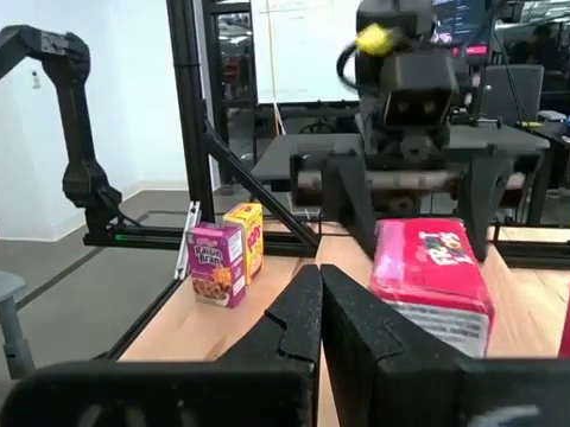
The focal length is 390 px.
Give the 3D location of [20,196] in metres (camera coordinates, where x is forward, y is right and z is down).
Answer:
(2.976, -2.062, -0.135)

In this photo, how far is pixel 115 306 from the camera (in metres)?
2.196

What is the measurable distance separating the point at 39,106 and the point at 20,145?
0.323 m

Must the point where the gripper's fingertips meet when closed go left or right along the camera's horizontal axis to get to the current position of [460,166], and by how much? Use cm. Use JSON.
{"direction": "right", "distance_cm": 11.9}

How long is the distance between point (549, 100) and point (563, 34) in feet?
1.724

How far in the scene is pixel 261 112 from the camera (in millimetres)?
3401

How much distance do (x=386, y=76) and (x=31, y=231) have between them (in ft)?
11.635

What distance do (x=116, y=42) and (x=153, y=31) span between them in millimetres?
368

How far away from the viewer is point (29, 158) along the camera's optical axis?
2.834 m

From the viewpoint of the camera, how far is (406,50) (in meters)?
0.289

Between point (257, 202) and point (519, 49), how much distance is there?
3543 millimetres

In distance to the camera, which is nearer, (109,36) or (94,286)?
(94,286)

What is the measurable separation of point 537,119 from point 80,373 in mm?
3700

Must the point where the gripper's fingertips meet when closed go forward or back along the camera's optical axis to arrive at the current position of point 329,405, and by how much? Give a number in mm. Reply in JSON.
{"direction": "forward", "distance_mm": 133}

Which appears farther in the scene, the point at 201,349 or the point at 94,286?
the point at 94,286

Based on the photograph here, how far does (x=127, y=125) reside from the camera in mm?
3626

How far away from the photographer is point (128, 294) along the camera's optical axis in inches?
91.11

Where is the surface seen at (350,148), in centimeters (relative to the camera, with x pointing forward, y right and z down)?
(28.6, 4.9, -4.8)

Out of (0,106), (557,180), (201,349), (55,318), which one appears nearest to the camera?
(201,349)

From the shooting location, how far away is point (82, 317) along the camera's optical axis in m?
2.111

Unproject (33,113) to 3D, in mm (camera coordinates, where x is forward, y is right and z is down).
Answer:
(2812, -1853, -740)

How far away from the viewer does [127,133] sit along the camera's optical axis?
11.913 feet

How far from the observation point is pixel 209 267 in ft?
1.924

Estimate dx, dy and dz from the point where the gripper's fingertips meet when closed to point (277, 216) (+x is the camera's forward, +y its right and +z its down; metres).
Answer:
(0.629, -0.026, -0.013)

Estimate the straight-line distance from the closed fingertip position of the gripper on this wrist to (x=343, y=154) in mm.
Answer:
187

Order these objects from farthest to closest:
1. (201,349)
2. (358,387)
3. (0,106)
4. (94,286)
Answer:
(0,106), (94,286), (201,349), (358,387)

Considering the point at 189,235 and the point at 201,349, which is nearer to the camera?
the point at 201,349
